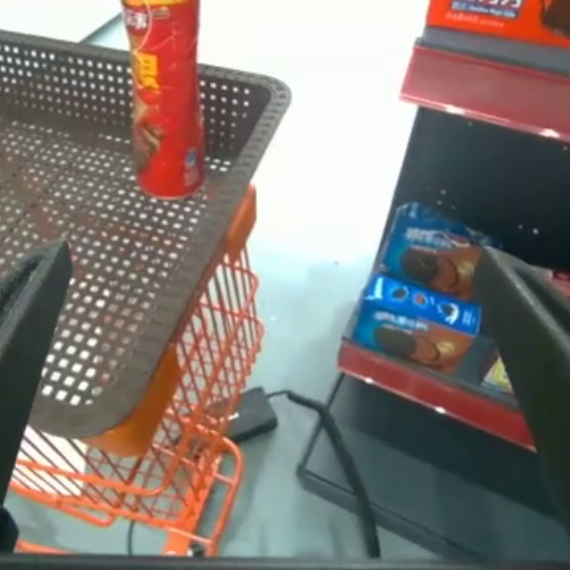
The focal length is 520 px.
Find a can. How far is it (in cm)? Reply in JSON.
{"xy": [165, 94], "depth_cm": 37.9}
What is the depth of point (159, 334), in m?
0.299
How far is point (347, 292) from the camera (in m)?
1.387
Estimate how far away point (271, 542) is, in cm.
97.1
